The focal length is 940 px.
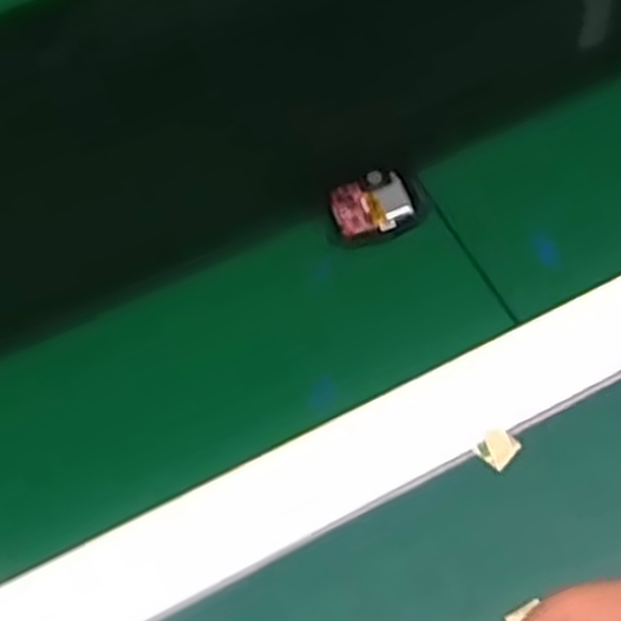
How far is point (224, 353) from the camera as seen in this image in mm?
567

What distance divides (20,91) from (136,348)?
26.1 cm

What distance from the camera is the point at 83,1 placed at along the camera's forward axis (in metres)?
0.703

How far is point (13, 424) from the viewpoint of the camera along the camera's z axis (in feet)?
1.670

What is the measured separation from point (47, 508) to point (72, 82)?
1.132ft

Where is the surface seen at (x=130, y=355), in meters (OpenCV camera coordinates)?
(-0.101, 0.027, 0.547)

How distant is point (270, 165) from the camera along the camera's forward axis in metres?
0.769

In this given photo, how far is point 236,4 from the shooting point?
2.384ft

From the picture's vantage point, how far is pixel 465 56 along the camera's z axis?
3.544 ft

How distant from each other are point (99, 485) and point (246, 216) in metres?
0.312

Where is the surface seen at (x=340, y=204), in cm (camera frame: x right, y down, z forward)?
(1.5, -4.9, 45.1)

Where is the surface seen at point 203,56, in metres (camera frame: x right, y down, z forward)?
(-0.078, -0.191, 0.736)

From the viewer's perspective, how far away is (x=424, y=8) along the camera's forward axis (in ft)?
3.506

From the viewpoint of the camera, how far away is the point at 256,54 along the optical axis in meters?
0.742

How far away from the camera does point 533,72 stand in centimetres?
104.5
